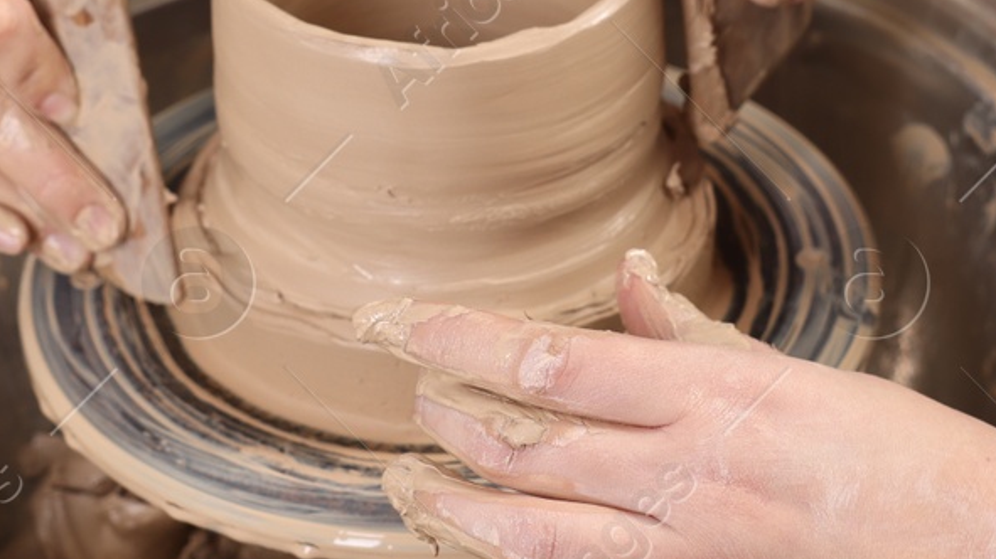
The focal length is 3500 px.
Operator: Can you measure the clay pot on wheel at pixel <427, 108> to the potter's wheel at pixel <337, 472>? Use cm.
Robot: 9.8 centimeters.
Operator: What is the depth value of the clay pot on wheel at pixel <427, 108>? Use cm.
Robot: 87.8 centimeters.
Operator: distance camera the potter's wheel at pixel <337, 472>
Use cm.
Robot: 89.5 centimeters.
